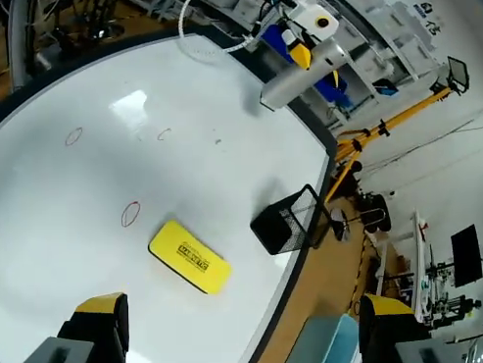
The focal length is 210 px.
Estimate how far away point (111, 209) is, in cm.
23.4
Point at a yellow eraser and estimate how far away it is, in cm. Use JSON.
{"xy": [174, 245], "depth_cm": 24.4}
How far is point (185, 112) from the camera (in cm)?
35.0
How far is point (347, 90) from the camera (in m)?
1.720
